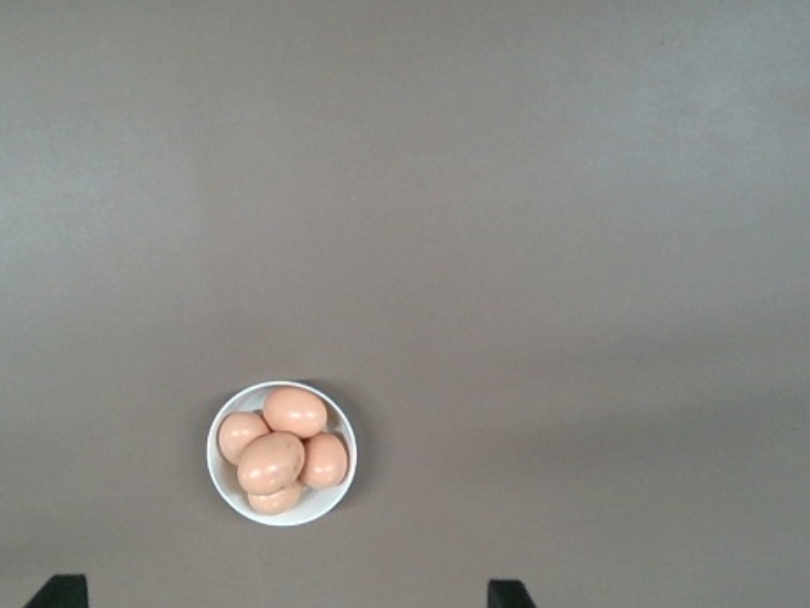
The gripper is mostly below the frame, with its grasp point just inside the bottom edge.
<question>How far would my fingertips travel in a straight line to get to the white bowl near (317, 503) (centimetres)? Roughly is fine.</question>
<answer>About 39 centimetres.</answer>
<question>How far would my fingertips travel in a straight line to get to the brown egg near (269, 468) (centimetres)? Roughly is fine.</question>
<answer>About 35 centimetres.</answer>
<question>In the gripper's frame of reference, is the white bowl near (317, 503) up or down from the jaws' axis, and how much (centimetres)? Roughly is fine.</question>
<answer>11 centimetres down.</answer>
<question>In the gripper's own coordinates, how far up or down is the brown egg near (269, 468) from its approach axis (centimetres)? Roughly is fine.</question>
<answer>7 centimetres down.</answer>
